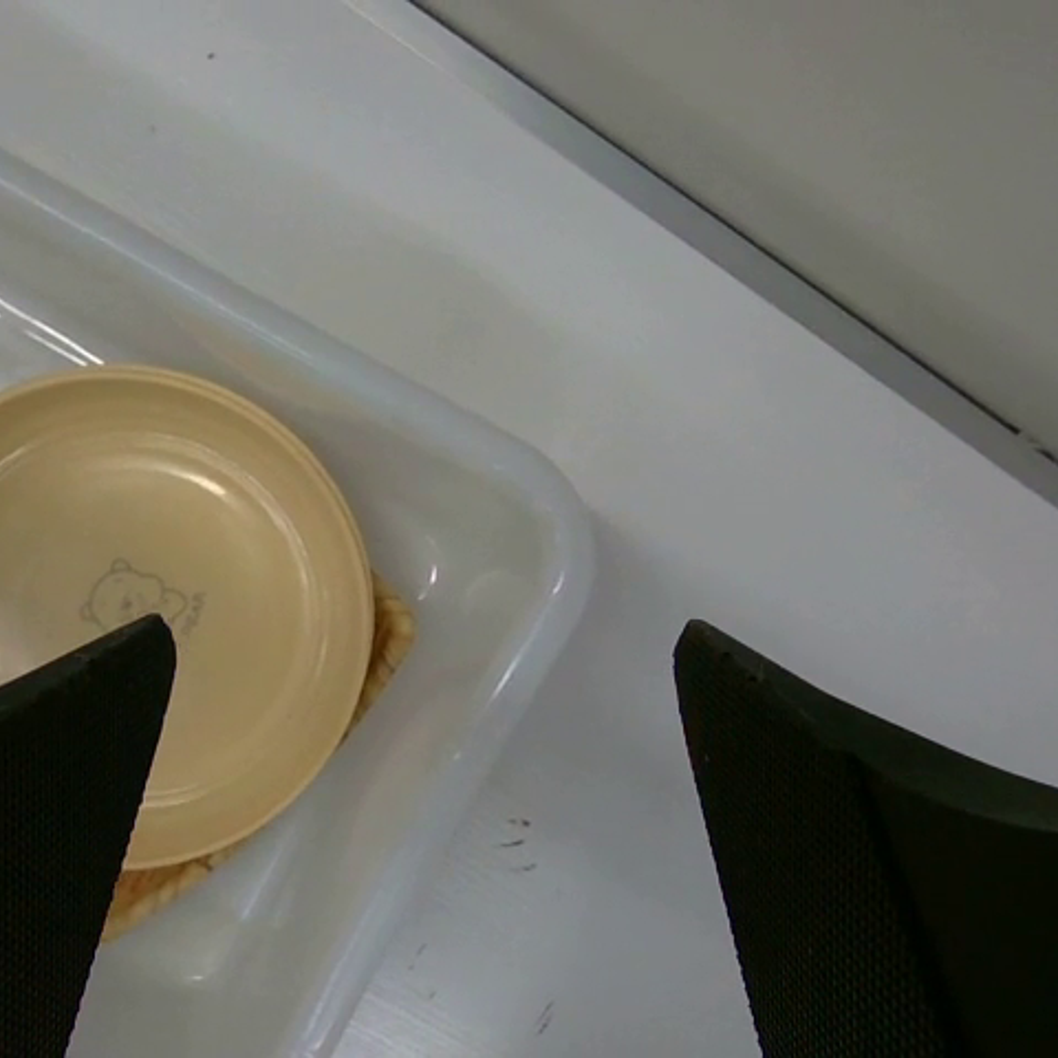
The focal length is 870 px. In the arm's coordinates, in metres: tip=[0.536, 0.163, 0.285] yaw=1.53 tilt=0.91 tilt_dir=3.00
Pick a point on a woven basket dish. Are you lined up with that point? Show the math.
Woven basket dish: at (144, 891)
Going straight down, the gripper lands at: (380, 582)
Offset right in the picture ≈ -0.096 m
Offset up in the picture ≈ -0.126 m
Picture right, in the arm's axes = (cos(yaw), sin(yaw)) = (cos(1.53), sin(1.53)) = (0.041, 0.999)
Picture up, in the arm's axes = (-sin(yaw), cos(yaw)) = (-0.999, 0.041)
Move = offset right · picture right + offset up · picture up = -0.096 · (0.041, 0.999) + (-0.126) · (-0.999, 0.041) = (0.122, -0.101) m
New position = tip + move = (0.536, 0.163) + (0.122, -0.101) = (0.658, 0.062) m
Length of the move = √(0.122² + (-0.101)²) = 0.158 m
Lined up (within 0.02 m)? 0.158 ≥ 0.02, so no
